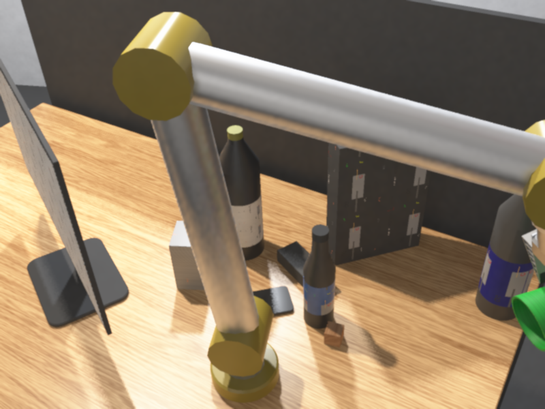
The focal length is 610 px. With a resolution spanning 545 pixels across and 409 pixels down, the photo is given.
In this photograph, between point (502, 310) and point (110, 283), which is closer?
point (502, 310)

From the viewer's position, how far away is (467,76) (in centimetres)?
118.7

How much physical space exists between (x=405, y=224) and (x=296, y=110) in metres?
0.680

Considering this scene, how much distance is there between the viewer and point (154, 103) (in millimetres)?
715

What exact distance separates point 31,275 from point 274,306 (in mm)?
533

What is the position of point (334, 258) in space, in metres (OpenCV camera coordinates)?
(0.134, 0.116, 1.309)

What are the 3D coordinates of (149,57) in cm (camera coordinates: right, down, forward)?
(-13.7, -16.3, 67.8)

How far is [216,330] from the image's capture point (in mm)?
1016

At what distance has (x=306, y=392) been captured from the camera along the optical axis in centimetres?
108.0

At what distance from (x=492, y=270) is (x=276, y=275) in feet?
1.431

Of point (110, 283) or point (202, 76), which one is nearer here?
point (202, 76)

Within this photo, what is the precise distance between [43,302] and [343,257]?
0.634m

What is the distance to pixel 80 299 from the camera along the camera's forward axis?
1.257m

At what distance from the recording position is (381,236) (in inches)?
51.42

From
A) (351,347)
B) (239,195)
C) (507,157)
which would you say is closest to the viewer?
(507,157)

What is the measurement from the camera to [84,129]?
1794 mm

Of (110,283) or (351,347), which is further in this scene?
(110,283)

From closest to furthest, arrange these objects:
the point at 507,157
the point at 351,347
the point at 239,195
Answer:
the point at 507,157 < the point at 351,347 < the point at 239,195

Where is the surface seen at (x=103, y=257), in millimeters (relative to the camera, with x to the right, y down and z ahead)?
(-374, 117, 1353)

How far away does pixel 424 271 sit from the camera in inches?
51.16

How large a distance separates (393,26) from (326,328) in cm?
60.5

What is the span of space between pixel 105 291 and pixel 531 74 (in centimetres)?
93.8

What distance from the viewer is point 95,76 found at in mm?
1776
